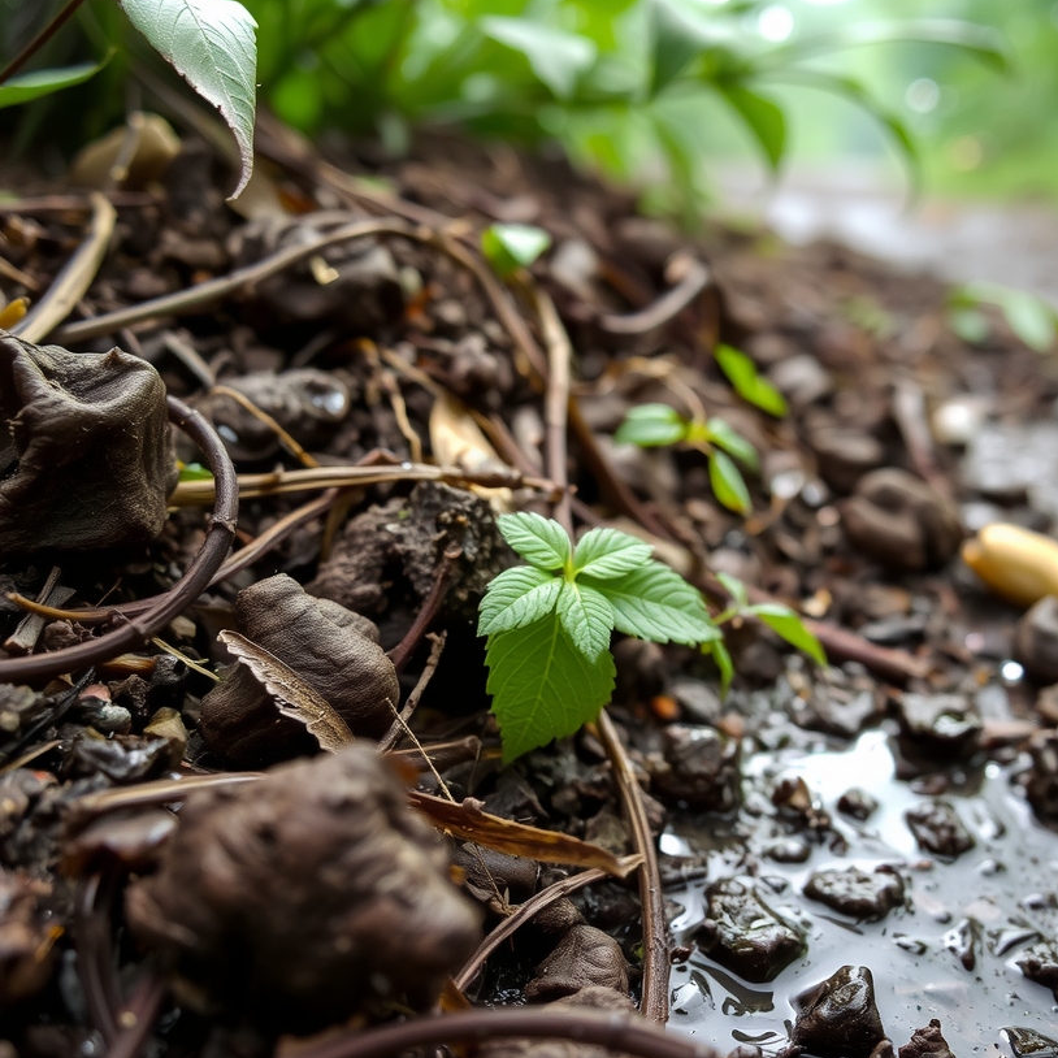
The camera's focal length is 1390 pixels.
Find the depth of the yellow seed pod near (1046,572).
Options: 1.35m | 2.68m | 0.68m | 0.34m

0.34m

distance camera the young plant sprout near (703,441)
Options: 0.19m | 0.34m | 0.58m

0.34m

